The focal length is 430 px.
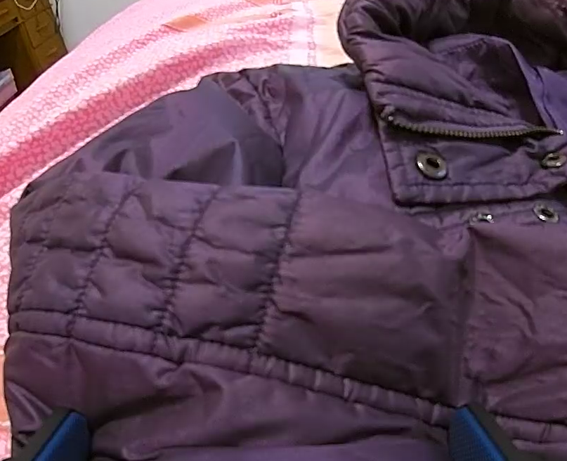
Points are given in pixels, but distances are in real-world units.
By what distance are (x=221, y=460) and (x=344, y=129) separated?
16.2 cm

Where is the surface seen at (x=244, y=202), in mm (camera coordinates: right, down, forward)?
(-11, -8, 120)

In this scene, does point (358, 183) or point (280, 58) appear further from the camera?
point (280, 58)

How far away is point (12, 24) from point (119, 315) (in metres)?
1.965

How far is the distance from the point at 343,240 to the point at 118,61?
380 mm

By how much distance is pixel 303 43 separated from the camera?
360mm

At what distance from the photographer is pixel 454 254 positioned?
121 millimetres

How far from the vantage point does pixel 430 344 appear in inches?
4.23

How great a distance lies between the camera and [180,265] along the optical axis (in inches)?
4.37

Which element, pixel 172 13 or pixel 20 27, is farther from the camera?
pixel 20 27

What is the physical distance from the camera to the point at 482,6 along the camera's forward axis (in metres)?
0.259

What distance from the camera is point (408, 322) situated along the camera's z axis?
0.107m

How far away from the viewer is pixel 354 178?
188 mm

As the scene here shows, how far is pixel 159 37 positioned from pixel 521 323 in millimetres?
456

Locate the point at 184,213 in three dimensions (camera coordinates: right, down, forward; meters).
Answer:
(-0.028, -0.005, 0.119)

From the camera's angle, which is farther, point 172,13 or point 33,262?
point 172,13

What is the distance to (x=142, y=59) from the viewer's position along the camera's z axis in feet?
1.231

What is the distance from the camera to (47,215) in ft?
0.403

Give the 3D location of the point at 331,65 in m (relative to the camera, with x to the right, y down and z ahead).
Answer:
(0.037, -0.128, 0.315)

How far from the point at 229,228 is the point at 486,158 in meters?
0.132

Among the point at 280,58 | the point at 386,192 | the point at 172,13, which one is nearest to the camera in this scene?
the point at 386,192

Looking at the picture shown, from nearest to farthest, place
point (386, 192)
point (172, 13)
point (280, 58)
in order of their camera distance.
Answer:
point (386, 192) < point (280, 58) < point (172, 13)

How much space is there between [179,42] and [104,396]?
0.390 metres
